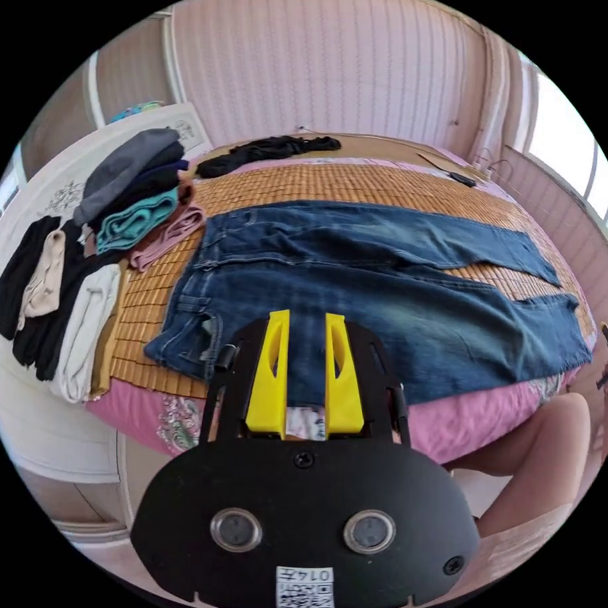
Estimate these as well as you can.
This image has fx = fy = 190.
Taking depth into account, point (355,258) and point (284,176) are 53.0 centimetres apart.
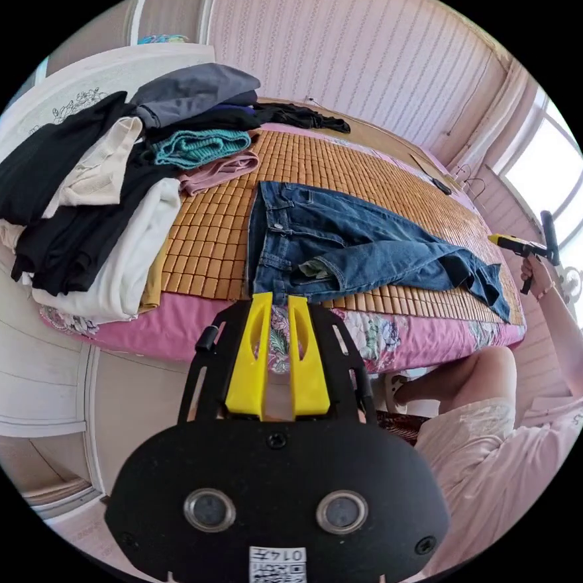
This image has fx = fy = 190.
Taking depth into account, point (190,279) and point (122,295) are 14.7 centimetres apart.
